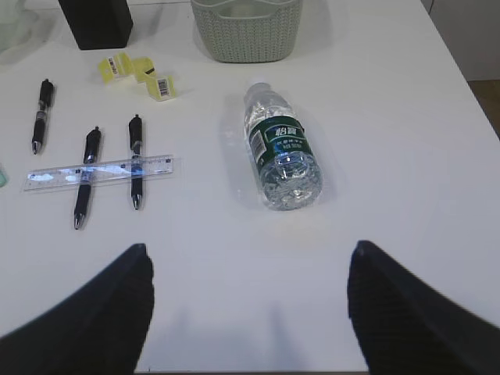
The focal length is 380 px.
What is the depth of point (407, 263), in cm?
35.0
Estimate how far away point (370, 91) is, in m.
0.50
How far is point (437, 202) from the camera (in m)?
0.39
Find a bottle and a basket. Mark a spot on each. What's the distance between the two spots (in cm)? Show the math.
Bottle: pixel (282, 149), depth ≈ 36.9 cm
Basket: pixel (246, 26), depth ≈ 49.7 cm
Gap across the image ≈ 17.0 cm
Depth gap = 49.7 - 36.9 = 12.8 cm
Total distance = √(gap across the image² + depth gap²) = √(17.0² + 12.8²) = 21.3 cm
